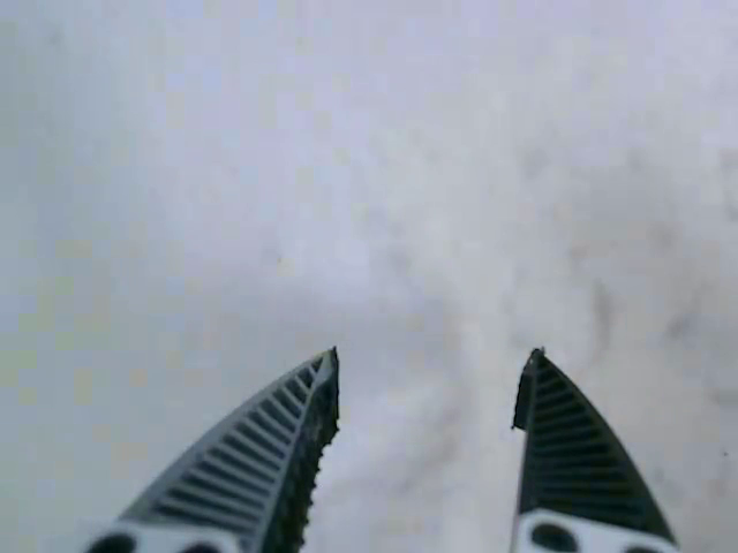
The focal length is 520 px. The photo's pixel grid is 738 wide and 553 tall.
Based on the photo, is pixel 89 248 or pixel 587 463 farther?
pixel 89 248

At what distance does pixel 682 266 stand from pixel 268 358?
116mm

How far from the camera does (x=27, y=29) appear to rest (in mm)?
145

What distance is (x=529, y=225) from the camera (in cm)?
14.1

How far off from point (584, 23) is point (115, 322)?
152 mm

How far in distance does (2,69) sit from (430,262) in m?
0.132

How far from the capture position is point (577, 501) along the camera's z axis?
82 millimetres

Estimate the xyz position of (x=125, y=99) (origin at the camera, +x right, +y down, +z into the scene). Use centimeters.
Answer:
(-6.7, -4.9, 14.5)

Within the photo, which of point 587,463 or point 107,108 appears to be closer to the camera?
point 587,463

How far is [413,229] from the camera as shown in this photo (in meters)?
0.143

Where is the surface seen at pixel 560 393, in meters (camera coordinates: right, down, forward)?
(0.039, 0.024, 0.107)

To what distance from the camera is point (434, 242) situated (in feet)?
0.469

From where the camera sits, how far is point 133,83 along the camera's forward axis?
0.473ft

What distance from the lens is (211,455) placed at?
0.090 metres

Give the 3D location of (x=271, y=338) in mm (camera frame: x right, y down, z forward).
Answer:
(-28, 17, 149)

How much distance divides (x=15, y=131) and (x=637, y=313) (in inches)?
7.10

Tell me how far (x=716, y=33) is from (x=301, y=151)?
0.112m

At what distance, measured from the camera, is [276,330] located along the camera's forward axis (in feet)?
0.488

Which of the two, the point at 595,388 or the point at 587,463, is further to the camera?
the point at 595,388

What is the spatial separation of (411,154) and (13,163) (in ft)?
0.371

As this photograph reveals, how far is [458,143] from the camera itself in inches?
5.51
